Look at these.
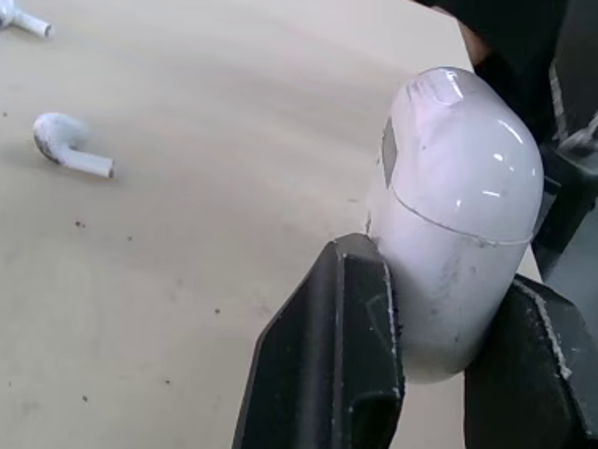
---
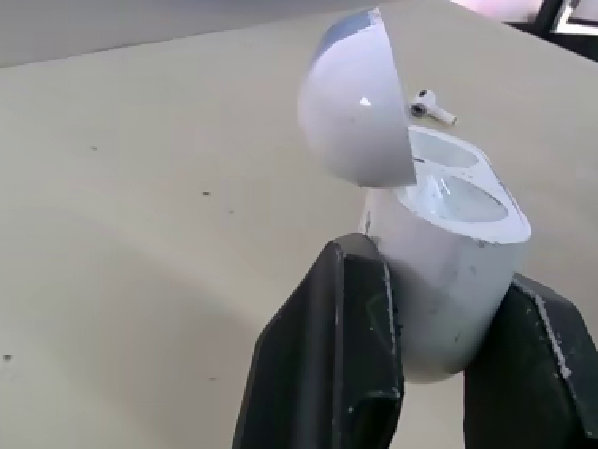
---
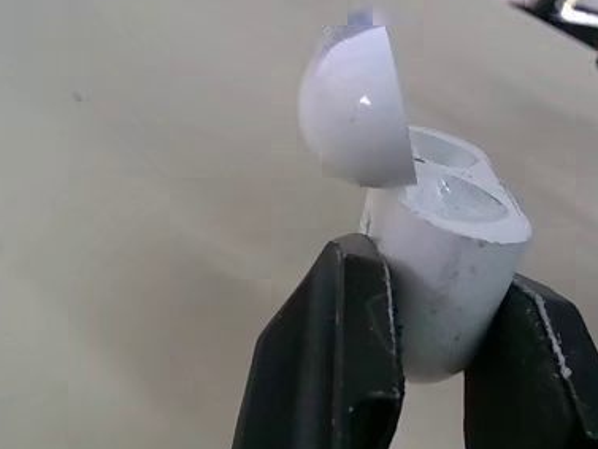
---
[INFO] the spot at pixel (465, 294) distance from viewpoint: 7.6 cm
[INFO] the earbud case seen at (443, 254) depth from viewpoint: 7.4 cm
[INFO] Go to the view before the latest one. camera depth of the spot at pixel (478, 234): 7.3 cm
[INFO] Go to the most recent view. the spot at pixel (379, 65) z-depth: 7.2 cm
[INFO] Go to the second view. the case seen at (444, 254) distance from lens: 7.4 cm
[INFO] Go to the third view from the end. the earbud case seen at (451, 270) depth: 7.4 cm
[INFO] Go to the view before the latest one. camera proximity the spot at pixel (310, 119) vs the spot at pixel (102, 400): The spot at pixel (310, 119)
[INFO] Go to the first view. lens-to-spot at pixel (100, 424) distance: 14.9 cm
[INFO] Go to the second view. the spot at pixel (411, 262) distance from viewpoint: 7.6 cm
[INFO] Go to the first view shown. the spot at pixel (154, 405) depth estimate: 15.5 cm
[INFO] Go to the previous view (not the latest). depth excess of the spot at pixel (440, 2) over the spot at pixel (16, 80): 36.3 cm
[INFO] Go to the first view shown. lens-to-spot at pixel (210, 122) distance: 28.3 cm
